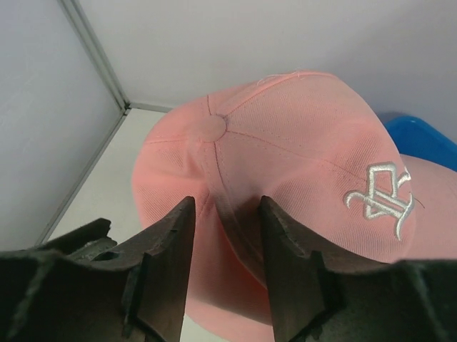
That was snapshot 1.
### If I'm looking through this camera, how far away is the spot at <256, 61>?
Depth: 65.4 centimetres.

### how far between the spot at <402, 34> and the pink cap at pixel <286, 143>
That's roughly 52.3 centimetres.

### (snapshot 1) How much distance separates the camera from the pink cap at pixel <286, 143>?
15.7 centimetres or so.

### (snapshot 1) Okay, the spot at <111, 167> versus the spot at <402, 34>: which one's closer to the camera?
The spot at <402, 34> is nearer.

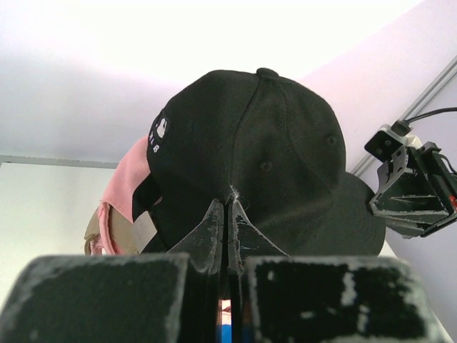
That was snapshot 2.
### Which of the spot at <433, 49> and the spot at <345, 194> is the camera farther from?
The spot at <433, 49> is farther.

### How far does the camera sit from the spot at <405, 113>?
Around 92.0 centimetres.

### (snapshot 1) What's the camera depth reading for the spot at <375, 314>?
Somewhere near 3.9 centimetres.

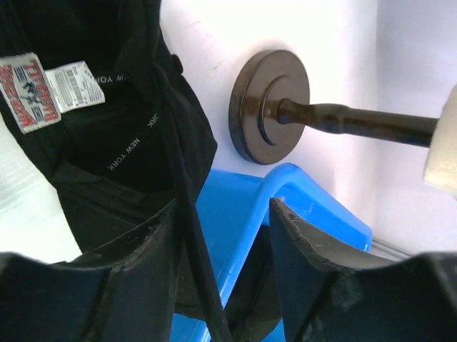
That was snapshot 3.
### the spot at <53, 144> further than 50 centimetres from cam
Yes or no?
no

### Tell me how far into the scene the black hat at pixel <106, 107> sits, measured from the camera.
Roughly 22.7 centimetres from the viewpoint.

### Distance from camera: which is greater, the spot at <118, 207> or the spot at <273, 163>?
The spot at <273, 163> sits farther back.

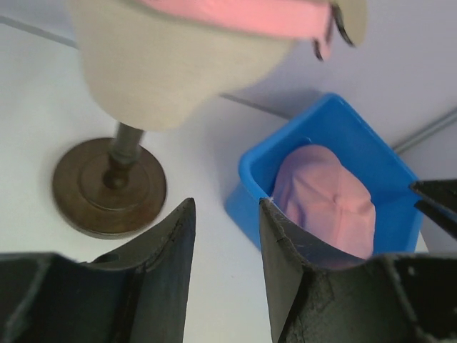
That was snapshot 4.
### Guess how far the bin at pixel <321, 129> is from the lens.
I'd estimate 66.0 centimetres.

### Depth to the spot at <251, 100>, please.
I'd say 67.9 centimetres.

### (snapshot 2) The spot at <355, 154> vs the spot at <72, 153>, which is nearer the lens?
The spot at <72, 153>, by the look of it.

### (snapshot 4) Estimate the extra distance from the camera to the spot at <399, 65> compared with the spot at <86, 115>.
Around 17.3 centimetres deeper.

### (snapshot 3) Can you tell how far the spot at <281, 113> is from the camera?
It's roughly 36.0 centimetres from the lens.

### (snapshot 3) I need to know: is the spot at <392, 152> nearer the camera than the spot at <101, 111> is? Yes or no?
no

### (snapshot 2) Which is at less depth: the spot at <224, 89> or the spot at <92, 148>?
It's the spot at <224, 89>.

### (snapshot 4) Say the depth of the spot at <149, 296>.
6.2 centimetres from the camera.

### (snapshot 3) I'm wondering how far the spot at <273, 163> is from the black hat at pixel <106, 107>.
Looks like 24.4 centimetres.

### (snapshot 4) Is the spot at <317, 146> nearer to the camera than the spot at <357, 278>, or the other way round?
I'd say the spot at <357, 278>.

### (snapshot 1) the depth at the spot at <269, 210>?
Around 12.0 centimetres.

